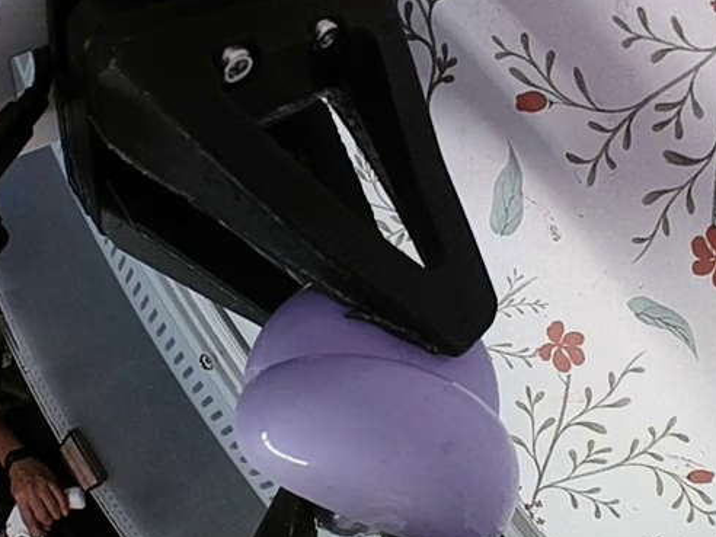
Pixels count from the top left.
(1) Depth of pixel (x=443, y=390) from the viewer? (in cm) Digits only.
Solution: 6.6
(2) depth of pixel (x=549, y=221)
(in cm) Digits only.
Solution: 15.8
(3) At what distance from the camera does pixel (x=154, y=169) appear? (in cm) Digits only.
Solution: 7.6
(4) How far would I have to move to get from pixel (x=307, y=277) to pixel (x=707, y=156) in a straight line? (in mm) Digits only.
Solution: 127
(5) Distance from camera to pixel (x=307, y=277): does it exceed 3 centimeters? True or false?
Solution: True.
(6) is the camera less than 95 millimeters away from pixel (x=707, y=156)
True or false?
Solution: False.
